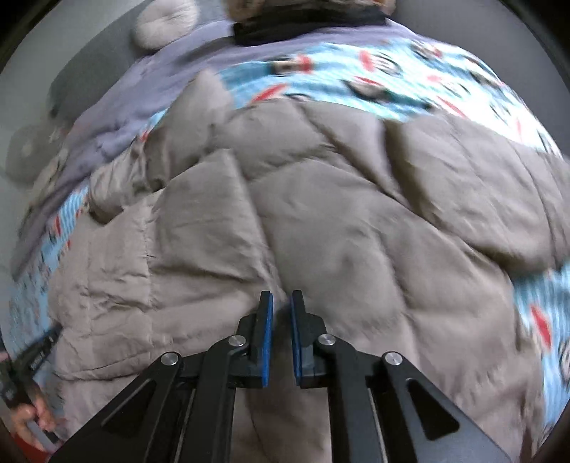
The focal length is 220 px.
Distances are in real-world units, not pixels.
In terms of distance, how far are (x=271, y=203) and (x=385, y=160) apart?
0.093 m

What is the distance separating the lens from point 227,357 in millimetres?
67

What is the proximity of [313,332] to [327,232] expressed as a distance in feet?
0.214

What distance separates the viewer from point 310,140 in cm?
16.0

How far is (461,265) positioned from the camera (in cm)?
10.1

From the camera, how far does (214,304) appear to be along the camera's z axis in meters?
0.120

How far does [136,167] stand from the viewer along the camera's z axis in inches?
7.33

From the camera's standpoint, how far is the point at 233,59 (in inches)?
13.36

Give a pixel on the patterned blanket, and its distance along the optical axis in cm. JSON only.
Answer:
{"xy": [373, 84], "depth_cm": 21.8}

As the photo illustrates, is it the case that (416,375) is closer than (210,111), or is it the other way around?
(416,375)

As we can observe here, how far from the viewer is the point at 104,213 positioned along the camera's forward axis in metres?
0.196

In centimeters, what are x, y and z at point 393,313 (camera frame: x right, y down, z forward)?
(5.8, 3.6, 9.6)

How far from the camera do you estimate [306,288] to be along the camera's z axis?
0.115 m

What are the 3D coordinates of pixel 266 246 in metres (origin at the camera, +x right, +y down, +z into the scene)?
(-0.008, 0.003, 0.131)

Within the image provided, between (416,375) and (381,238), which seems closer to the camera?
(416,375)

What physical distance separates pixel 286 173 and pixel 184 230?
85mm

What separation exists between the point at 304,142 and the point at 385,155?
65mm

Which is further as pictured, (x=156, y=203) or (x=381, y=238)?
(x=156, y=203)
